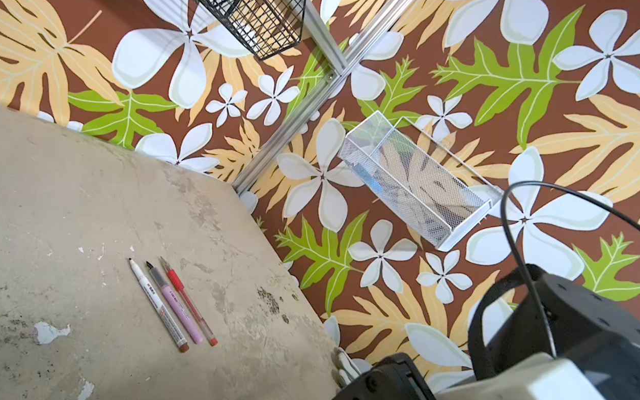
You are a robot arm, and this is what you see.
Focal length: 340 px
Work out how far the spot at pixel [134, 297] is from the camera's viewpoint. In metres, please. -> approx. 0.370 metres
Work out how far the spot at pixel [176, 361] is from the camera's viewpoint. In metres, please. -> approx. 0.354 metres
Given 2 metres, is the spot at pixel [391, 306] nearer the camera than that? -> yes
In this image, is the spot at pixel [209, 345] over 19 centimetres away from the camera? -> yes
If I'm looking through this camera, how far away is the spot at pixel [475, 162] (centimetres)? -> approx. 74.4 centimetres
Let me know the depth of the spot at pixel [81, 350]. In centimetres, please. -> approx. 27.7 centimetres
